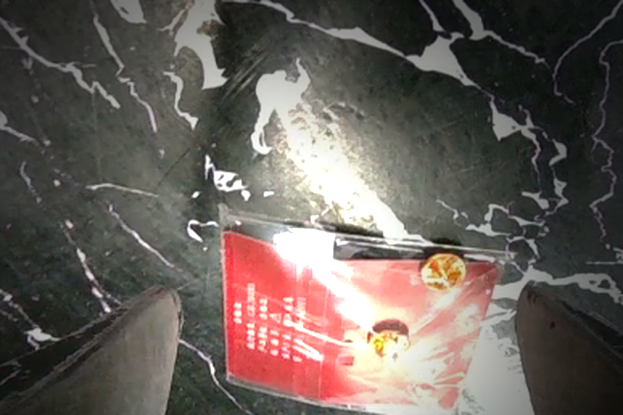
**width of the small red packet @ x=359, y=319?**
7.0 centimetres

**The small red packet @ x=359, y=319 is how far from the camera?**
16.9 centimetres

